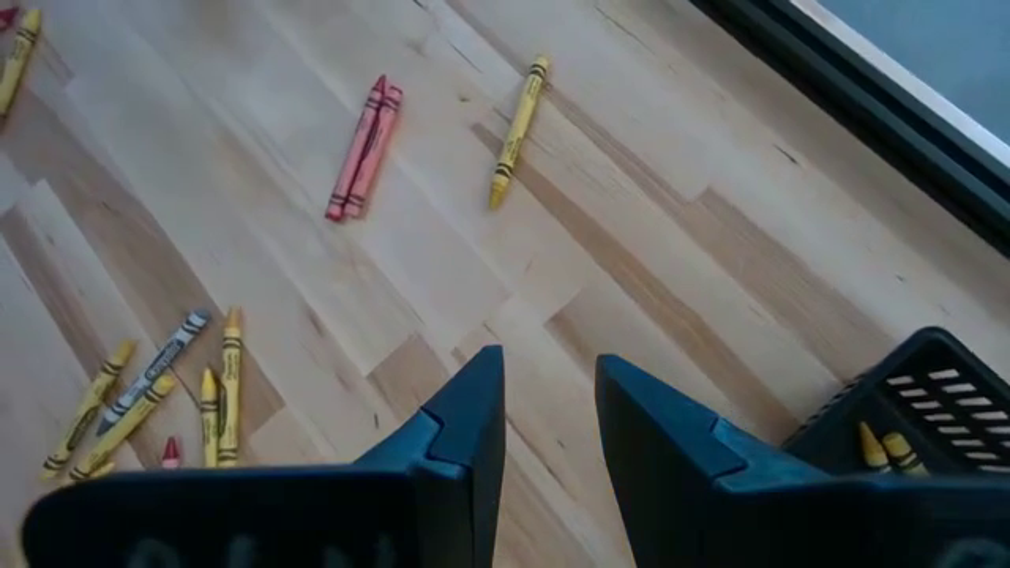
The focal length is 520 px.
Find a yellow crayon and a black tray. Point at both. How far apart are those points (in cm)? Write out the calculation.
Yellow crayon: at (518, 130), depth ≈ 28.6 cm
Black tray: at (931, 401), depth ≈ 21.7 cm
Difference across the image ≈ 22.3 cm
Depth difference = 28.6 - 21.7 = 6.9 cm
Total distance = √(difference across the image² + depth difference²) = √(22.3² + 6.9²) = 23.3 cm
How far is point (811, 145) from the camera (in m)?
0.265
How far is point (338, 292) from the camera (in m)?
0.290
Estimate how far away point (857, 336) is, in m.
0.246
